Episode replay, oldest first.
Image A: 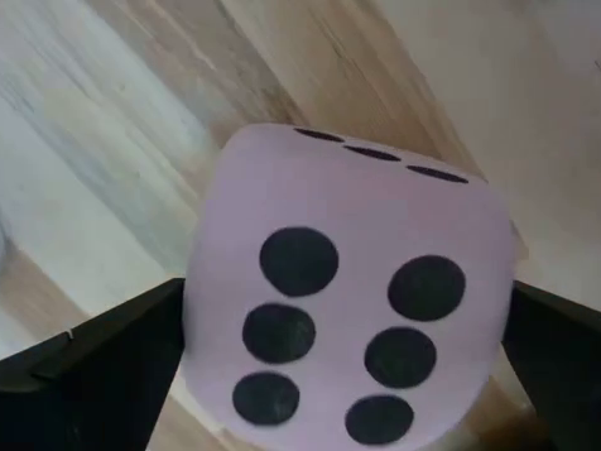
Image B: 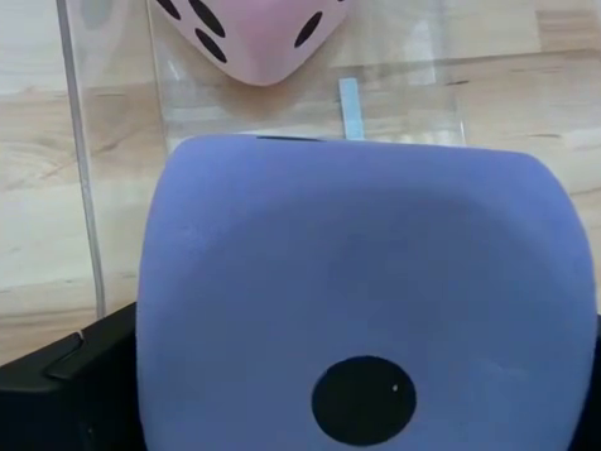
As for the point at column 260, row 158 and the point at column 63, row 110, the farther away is the point at column 63, row 110.
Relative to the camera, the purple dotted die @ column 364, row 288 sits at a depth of 0.06 meters.
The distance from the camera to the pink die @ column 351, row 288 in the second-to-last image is 0.09 meters.
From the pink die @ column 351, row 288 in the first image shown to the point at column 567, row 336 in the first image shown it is 0.04 meters.
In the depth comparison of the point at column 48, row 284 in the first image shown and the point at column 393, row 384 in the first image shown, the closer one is the point at column 393, row 384 in the first image shown.
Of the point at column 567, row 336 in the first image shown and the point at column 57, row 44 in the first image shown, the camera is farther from the point at column 57, row 44 in the first image shown.
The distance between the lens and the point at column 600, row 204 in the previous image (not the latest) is 0.16 meters.
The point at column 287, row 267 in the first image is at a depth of 0.09 meters.
